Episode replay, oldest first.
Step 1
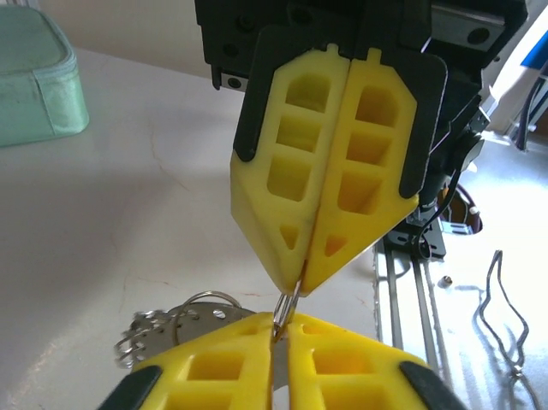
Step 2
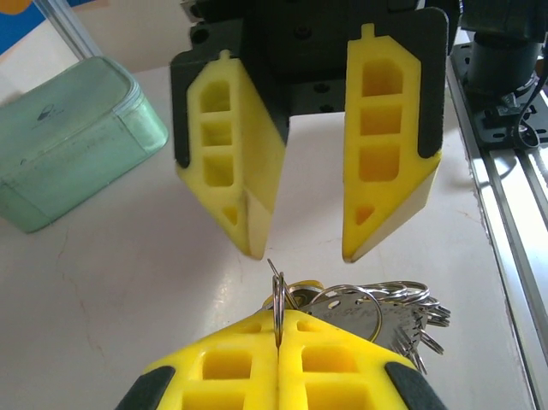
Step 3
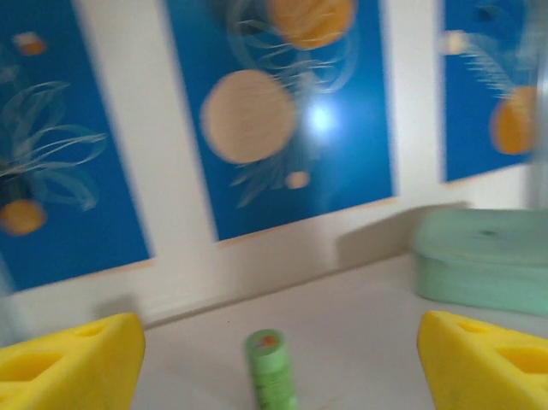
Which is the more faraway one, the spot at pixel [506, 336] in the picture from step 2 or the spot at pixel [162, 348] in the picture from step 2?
The spot at pixel [162, 348] in the picture from step 2, I'd say.
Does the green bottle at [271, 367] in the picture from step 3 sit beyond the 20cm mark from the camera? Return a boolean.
True
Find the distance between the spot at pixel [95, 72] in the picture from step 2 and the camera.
Maybe 52.4cm.
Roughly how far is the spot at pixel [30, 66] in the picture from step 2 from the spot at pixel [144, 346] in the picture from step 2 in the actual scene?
The distance is about 66.1cm.
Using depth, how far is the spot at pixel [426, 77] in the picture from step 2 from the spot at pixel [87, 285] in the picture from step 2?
Estimated: 39.7cm.
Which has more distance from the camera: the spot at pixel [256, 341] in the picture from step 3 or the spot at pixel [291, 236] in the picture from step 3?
The farther one is the spot at pixel [291, 236] in the picture from step 3.
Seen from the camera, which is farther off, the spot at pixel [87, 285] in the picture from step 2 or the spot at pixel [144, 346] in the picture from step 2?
Farther: the spot at pixel [87, 285] in the picture from step 2
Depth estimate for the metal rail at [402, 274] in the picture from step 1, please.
Looks like 35.2cm.
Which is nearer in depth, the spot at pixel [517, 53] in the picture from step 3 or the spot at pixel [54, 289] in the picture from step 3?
The closer one is the spot at pixel [54, 289] in the picture from step 3.
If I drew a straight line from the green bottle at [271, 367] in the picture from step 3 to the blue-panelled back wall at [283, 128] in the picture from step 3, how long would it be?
Best guess: 43.2cm.
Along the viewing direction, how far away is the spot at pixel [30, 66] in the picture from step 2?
It's about 66.9cm away.
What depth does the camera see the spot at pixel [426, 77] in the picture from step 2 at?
Looks like 8.9cm.
